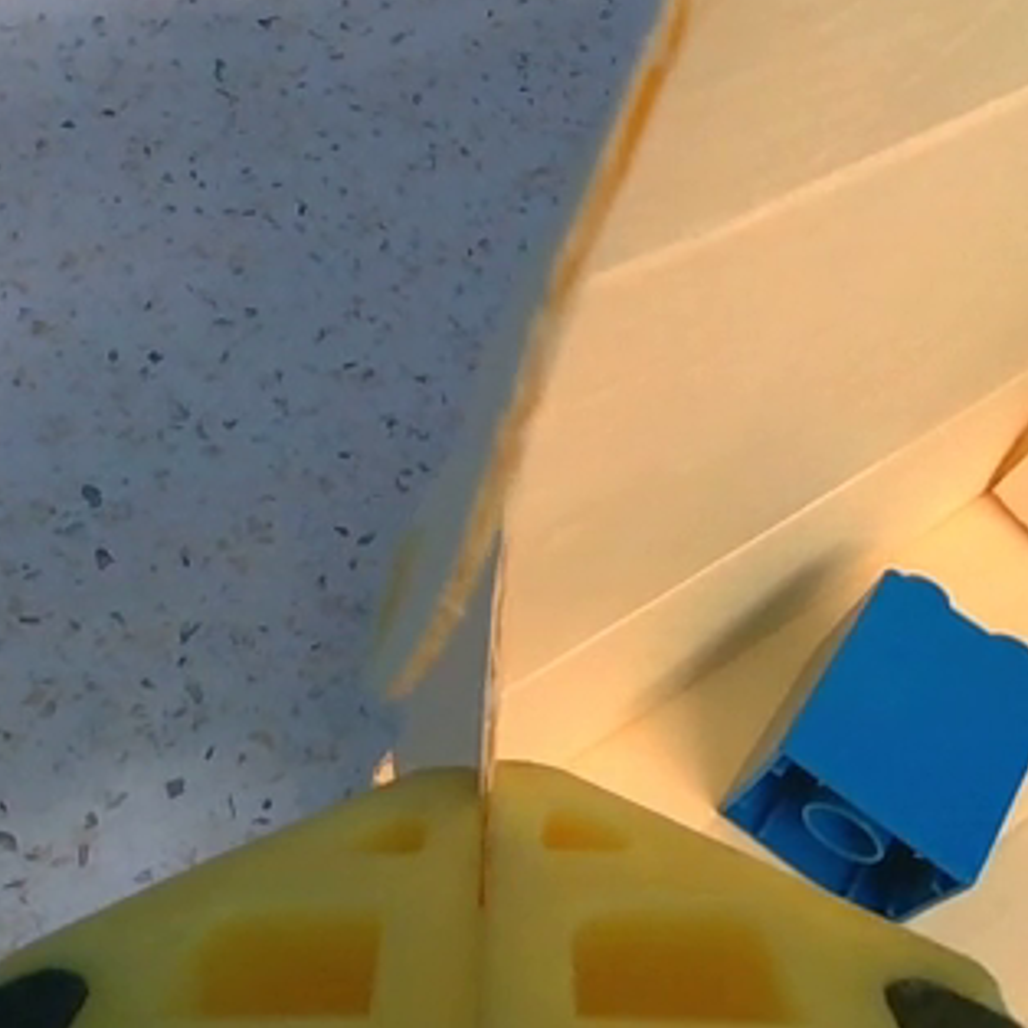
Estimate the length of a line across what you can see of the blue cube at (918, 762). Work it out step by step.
Real span ≈ 3.2 cm
Edge pixels: (812, 690), (1004, 821)
Apparent span = √((1004 - 812)² + (821 - 690)²) = 232 px
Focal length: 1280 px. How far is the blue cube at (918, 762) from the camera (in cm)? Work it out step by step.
Depth = focal length · real span / apparent span = 1280 · 3.2 / 232 = 17.7 cm
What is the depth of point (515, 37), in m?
0.30
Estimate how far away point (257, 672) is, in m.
0.21
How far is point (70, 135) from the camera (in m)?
0.26
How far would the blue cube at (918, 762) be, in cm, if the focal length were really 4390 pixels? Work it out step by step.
Depth = focal length · real span / apparent span = 4390 · 3.2 / 232 = 60.6 cm
